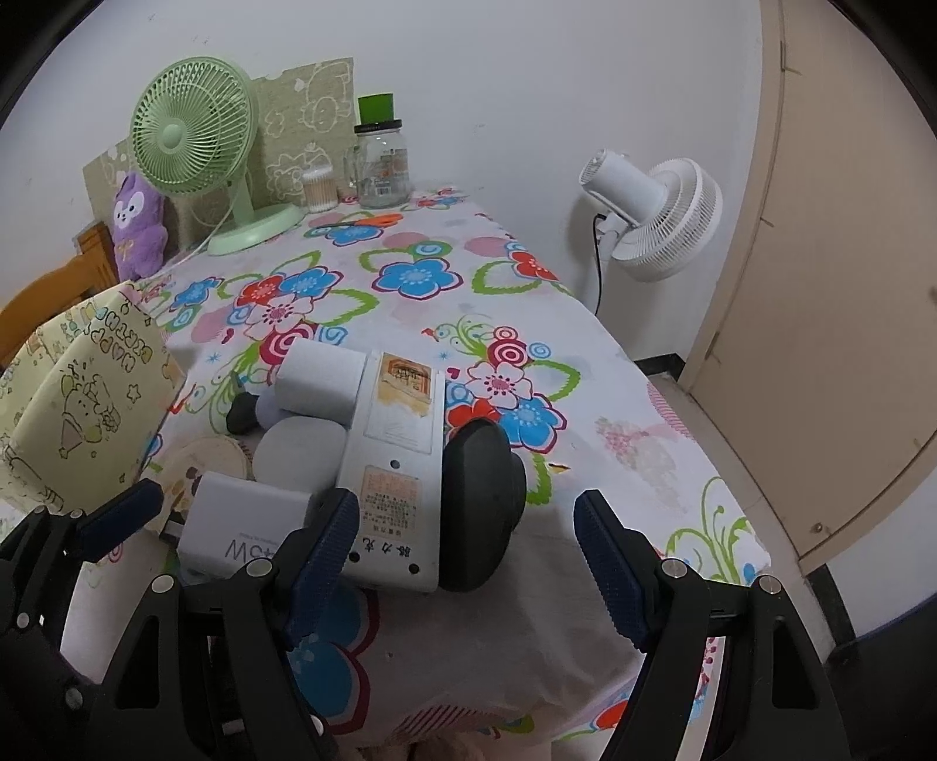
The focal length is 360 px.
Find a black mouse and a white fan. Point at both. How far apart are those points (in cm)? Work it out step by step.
Black mouse: pixel (481, 503), depth: about 13.8 cm
White fan: pixel (655, 216), depth: about 53.5 cm
Difference in the image plane: about 51.4 cm
Depth difference = 53.5 - 13.8 = 39.7 cm
Total distance = sqrt(difference in the image plane^2 + depth difference^2) = sqrt(51.4^2 + 39.7^2) = 64.9 cm
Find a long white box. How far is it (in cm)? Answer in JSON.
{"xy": [398, 462], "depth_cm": 15.0}
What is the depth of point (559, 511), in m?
0.158
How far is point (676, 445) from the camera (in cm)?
18.1
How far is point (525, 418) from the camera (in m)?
0.198
